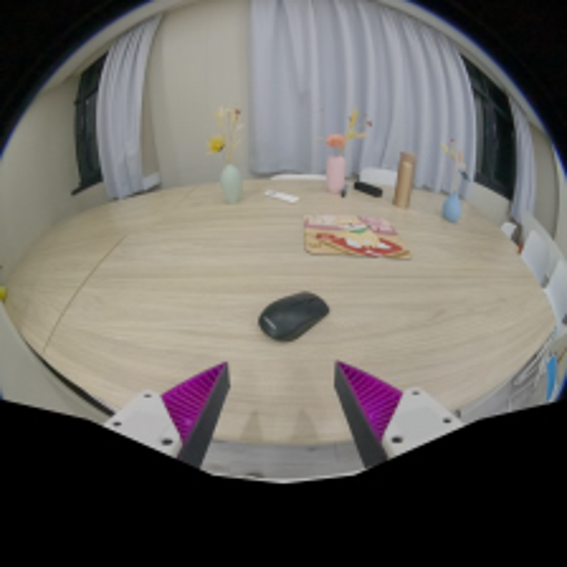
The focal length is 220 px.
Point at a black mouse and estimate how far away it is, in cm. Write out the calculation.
Position in the image: (289, 317)
Opposite edges: (281, 299), (304, 329)
Apparent size = √((304 − 281)² + (329 − 299)²) = 38 px
Physical size ≈ 5.4 cm
Distance from the camera = focal length × physical size ÷ apparent size = 220 × 5.4 ÷ 38 = 31.3 cm
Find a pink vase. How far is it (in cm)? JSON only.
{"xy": [335, 163], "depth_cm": 69.3}
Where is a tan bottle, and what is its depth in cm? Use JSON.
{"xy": [403, 183], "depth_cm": 64.3}
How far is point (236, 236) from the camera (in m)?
0.526
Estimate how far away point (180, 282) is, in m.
0.398
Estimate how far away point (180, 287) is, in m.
0.386
